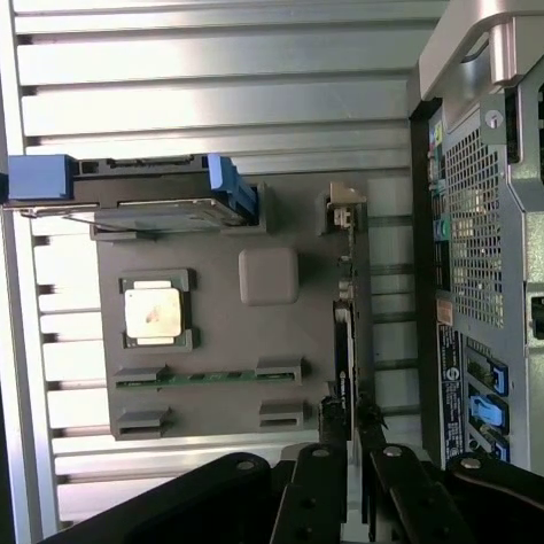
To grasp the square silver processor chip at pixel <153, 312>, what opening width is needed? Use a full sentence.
The square silver processor chip at pixel <153, 312> is roughly 43 millimeters across.
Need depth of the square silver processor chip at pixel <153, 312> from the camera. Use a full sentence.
The square silver processor chip at pixel <153, 312> is at a depth of 347 millimeters.
